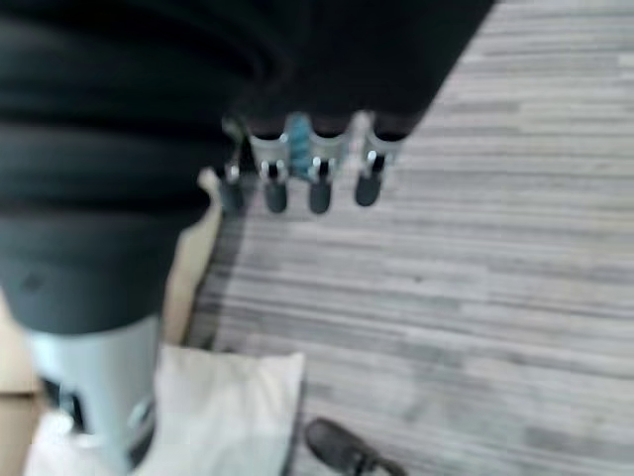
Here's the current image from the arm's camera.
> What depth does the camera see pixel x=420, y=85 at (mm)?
It's roughly 83 mm from the lens.
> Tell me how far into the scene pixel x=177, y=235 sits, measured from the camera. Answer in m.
0.088 m.
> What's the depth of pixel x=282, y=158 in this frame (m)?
Estimated at 0.146 m.
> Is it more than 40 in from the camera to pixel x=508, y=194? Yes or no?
No
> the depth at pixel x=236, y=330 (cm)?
Around 70.2 cm.
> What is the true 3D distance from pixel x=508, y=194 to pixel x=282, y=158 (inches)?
About 26.5 in, straight-line.
